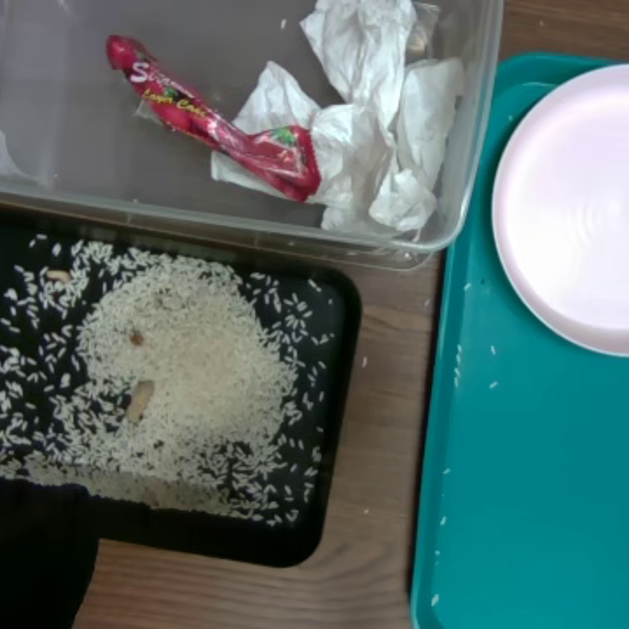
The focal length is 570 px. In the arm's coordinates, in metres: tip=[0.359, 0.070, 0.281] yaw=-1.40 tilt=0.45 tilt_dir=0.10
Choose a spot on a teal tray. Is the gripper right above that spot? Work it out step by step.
Teal tray: pixel (556, 446)
Where the gripper would land: (353, 364)
Offset right in the picture ≈ 0.139 m
Offset up in the picture ≈ -0.054 m
Picture right, in the arm's axes = (cos(yaw), sin(yaw)) = (cos(-1.40), sin(-1.40)) = (0.170, -0.985)
Picture up, in the arm's axes = (-sin(yaw), cos(yaw)) = (0.985, 0.170)
Move = offset right × picture right + offset up × picture up = 0.139 × (0.170, -0.985) + (-0.054) × (0.985, 0.170) = (-0.030, -0.146) m
Target = tip + move = (0.359, 0.070) + (-0.030, -0.146) = (0.329, -0.076) m
Distance to move = √((-0.030)² + (-0.146)²) = 0.149 m
Lined up (within 0.02 m)? 0.149 ≥ 0.02, so no
